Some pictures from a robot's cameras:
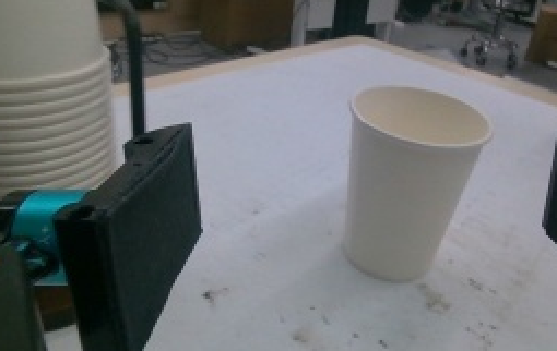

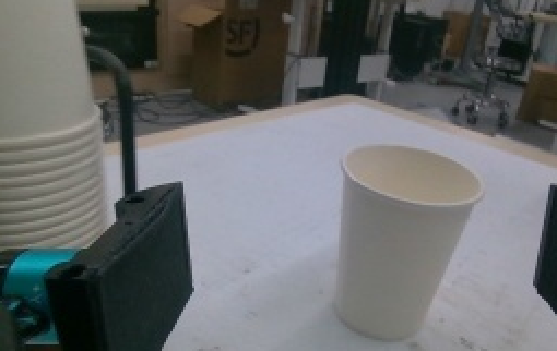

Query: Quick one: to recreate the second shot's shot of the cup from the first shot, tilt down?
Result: no
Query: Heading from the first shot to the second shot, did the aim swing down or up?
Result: up
